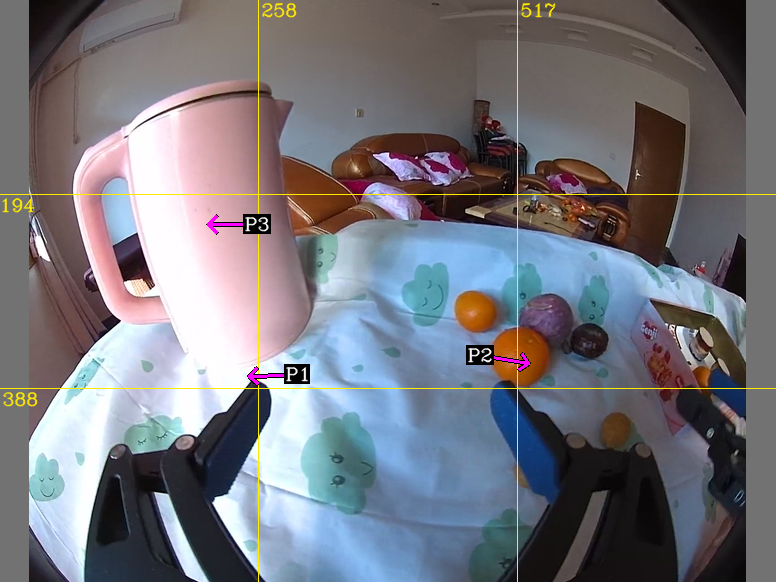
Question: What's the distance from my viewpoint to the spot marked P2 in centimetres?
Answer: The depth is 17.0cm.

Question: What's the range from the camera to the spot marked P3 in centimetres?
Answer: Looks like 14.6cm.

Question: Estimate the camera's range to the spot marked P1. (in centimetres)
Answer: Roughly 19.2cm.

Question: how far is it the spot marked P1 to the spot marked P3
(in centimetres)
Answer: It comes to 12.1cm.

